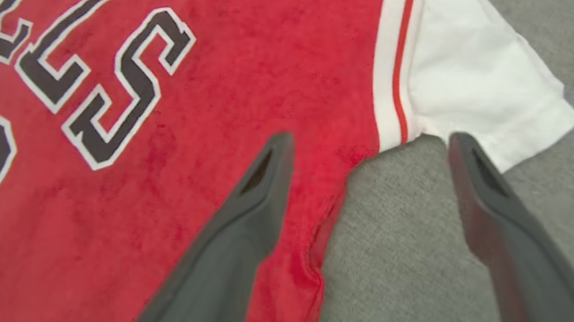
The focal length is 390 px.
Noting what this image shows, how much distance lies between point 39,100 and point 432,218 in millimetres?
170

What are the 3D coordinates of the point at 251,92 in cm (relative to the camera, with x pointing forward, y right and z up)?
(17.5, -1.5, 3.1)

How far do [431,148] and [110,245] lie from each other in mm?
142

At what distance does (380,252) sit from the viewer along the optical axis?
0.571 ft

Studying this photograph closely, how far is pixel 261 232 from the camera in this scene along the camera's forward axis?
0.09m

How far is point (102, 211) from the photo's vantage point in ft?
0.53

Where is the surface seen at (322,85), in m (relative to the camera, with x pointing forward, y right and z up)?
(0.174, 0.016, 0.034)

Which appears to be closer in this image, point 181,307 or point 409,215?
point 181,307

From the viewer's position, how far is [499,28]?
155 millimetres

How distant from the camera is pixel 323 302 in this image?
172 mm

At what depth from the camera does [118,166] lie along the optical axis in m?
0.17

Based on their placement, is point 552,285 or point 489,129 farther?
point 489,129

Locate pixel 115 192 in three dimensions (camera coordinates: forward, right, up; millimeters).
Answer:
(164, -64, -12)

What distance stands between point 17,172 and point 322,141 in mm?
116

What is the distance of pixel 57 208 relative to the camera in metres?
0.16

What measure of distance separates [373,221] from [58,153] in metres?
0.13

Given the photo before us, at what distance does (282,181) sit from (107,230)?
0.09 meters

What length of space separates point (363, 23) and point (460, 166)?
0.10 m

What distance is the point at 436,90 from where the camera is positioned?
0.17 metres

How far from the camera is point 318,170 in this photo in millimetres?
173
